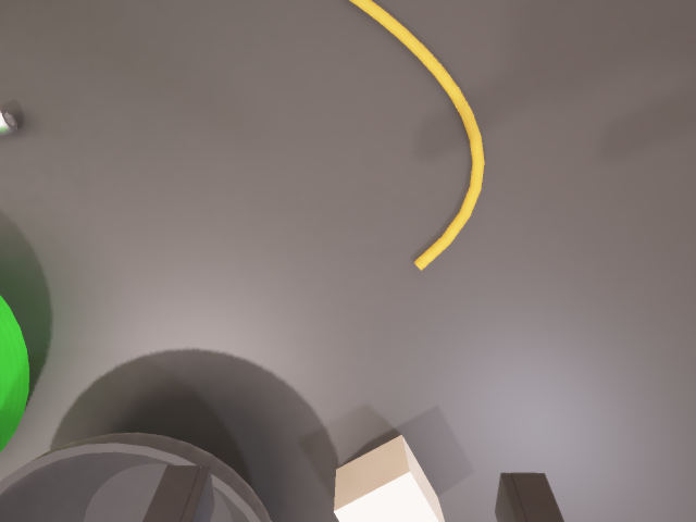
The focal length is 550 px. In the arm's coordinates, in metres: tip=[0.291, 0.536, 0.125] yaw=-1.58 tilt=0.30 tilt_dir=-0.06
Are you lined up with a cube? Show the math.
Cube: at (385, 487)
Spot straight below the gripper: (352, 325)
Gap right in the image: about 0.012 m
Gap up in the image: about -0.050 m
Image right, in the arm's axes = (cos(yaw), sin(yaw)) = (cos(-1.58), sin(-1.58)) = (-0.009, -1.000)
Image up, in the arm's axes = (-sin(yaw), cos(yaw)) = (1.000, -0.009)
Move = gap right * image right + gap up * image up = 0.012 * (-0.009, -1.000) + (-0.050) * (1.000, -0.009) = (-0.050, -0.012) m
New position = tip + move = (0.291, 0.536) + (-0.050, -0.012) = (0.241, 0.524) m
Length of the move = sqrt((-0.050)^2 + (-0.012)^2) = 0.051 m
Lined up (within 0.02 m)? 0.051 >= 0.02, so no
